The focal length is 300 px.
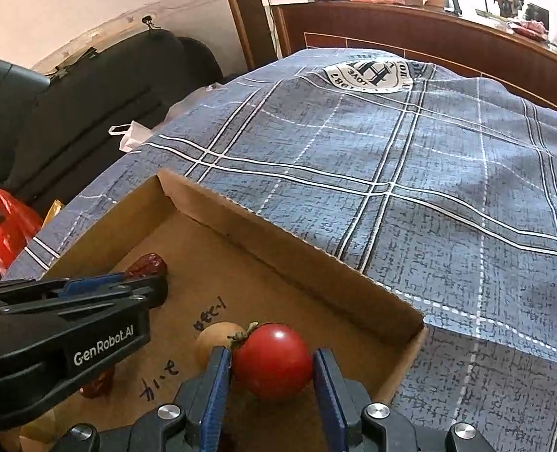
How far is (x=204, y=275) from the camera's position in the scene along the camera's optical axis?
179mm

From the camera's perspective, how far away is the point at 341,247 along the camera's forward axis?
6.90 inches

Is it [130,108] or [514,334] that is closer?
[514,334]

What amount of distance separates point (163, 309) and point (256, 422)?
8.9cm

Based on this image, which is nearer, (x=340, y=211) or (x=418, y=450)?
(x=418, y=450)

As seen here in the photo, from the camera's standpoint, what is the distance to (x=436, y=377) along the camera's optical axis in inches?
4.55

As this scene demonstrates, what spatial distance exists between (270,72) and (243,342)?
1.205 ft

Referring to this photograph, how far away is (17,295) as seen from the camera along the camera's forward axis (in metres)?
0.107

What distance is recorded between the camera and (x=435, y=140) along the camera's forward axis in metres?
0.244

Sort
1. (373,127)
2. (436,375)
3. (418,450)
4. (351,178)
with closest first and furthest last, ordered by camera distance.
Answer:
1. (418,450)
2. (436,375)
3. (351,178)
4. (373,127)

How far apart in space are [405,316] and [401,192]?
0.377 ft

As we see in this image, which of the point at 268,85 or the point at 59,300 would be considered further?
the point at 268,85

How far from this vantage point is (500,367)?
109mm

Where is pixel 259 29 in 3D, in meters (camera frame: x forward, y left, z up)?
(1.081, 0.071, 0.850)

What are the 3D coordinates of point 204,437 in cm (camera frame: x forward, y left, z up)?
(6.2, 1.9, -5.4)

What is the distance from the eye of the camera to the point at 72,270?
0.179 meters

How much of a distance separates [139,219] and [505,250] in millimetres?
257

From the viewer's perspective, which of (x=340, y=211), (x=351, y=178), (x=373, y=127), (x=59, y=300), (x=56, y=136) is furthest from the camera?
(x=56, y=136)

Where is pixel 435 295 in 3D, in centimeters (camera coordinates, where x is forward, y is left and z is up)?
(14.4, -8.6, -3.5)

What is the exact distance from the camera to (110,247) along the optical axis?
0.198 meters

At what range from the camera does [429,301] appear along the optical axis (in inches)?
5.60

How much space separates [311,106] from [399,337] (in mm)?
259

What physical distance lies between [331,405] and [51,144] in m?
1.076
